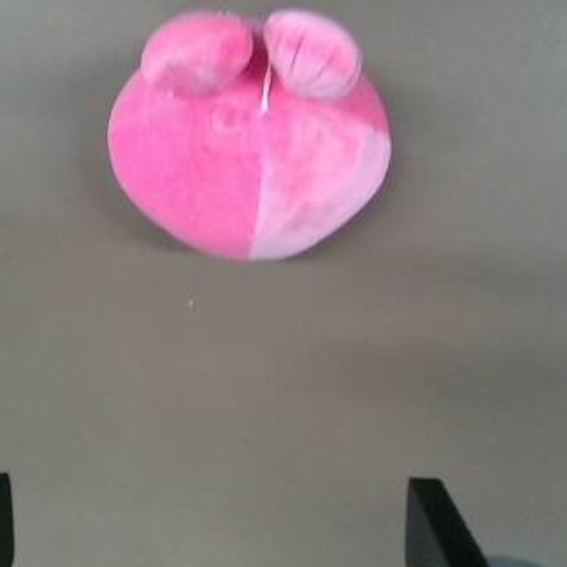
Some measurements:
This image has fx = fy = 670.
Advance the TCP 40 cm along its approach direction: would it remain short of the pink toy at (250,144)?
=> no
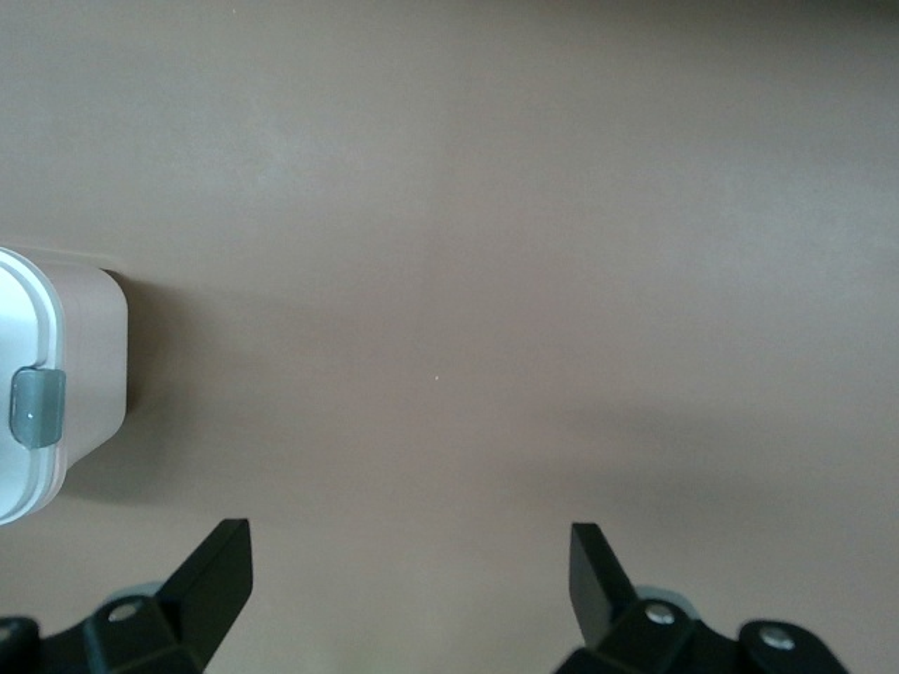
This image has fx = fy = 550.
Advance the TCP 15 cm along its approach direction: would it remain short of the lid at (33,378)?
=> yes
